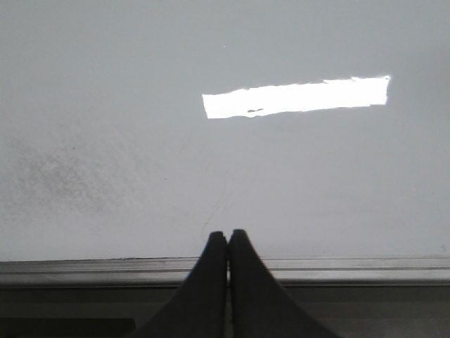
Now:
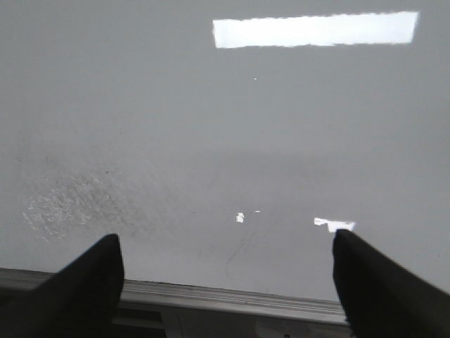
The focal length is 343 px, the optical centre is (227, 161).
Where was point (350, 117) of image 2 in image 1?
[318, 70]
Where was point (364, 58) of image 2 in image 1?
[325, 19]
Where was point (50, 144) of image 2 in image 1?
[17, 127]
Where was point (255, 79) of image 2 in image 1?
[223, 47]
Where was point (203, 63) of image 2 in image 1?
[172, 38]
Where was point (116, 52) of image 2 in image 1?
[88, 37]
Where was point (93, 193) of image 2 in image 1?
[58, 171]
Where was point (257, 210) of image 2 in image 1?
[232, 170]
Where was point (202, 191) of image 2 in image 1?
[173, 157]
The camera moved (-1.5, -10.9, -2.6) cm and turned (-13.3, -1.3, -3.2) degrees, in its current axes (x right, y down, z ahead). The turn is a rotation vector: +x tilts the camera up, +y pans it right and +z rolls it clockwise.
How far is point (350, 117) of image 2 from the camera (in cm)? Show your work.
In image 1: (318, 70)
Lens distortion: small
Corrected for the turn = (318, 70) rotated by (13.3, 1.3, 3.2) degrees = (343, -17)
Disparity in y = -17 - 117 = -134 px
Pixels from centre = -17 - 161 = -178 px
Depth = (focal length * move down - pixels from centre * move ahead) / disparity = (343 * (-10.9) - (-178) * (-2.6)) / (-134) = (-3738.7 - 462.8) / (-134) = -4201.5 / (-134) = 31.4 cm
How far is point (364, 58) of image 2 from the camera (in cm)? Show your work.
In image 1: (325, 19)
Lens distortion: small
Corrected for the turn = (325, 19) rotated by (13.3, 1.3, 3.2) degrees = (359, -81)
Disparity in y = -81 - 58 = -139 px
Pixels from centre = -81 - 161 = -242 px
Depth = (focal length * move down - pixels from centre * move ahead) / disparity = (343 * (-10.9) - (-242) * (-2.6)) / (-139) = (-3738.7 - 629.2) / (-139) = -4367.9 / (-139) = 31.4 cm
